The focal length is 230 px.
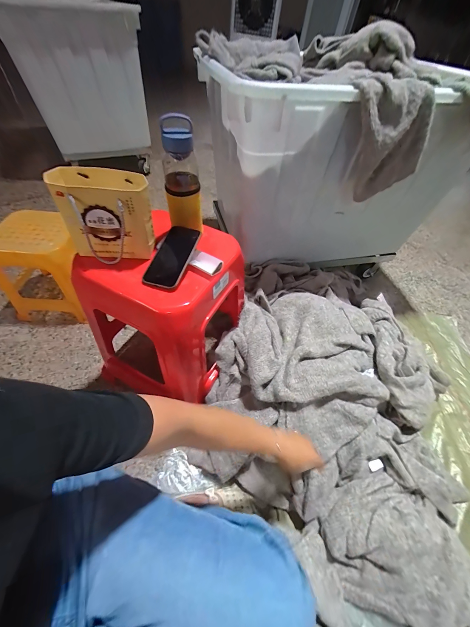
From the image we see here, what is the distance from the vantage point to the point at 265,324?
2.306ft

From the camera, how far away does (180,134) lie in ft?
1.405

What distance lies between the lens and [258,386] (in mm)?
591

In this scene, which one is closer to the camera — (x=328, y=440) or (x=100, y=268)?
(x=100, y=268)

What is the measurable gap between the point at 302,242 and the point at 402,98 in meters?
0.451

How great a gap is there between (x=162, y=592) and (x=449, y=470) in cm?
87.6

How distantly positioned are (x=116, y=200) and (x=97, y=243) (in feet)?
0.361

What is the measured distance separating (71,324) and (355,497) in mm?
1100

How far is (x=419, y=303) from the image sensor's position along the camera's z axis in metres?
1.173

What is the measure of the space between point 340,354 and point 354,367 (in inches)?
1.92

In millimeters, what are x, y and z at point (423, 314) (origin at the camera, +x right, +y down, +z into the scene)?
(901, 6, 1119)

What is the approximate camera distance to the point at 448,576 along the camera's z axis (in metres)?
0.497

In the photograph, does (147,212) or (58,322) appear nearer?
(147,212)

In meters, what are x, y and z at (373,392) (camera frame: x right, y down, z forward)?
(0.369, 0.210, 0.624)

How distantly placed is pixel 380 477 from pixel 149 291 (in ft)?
2.502

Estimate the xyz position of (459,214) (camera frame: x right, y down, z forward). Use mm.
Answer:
(1689, -749, 1768)

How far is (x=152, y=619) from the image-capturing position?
0.285 meters

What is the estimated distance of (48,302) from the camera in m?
0.870

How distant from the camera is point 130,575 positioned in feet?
0.960

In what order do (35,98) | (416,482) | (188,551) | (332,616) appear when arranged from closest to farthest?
(188,551), (332,616), (416,482), (35,98)

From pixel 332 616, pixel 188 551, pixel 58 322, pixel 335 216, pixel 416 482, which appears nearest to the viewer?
pixel 188 551

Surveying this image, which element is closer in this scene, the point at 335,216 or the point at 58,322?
the point at 335,216

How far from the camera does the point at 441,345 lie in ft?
3.336
